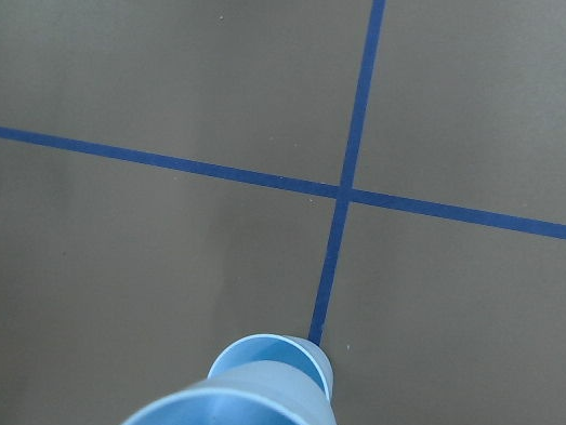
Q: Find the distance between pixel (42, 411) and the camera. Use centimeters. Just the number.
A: 41.8
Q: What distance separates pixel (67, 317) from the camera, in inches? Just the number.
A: 16.7
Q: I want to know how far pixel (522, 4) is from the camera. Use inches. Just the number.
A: 14.6
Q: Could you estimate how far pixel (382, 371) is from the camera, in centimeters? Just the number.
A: 35.8
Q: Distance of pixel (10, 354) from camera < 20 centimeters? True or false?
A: false
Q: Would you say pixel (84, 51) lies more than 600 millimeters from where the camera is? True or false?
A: false
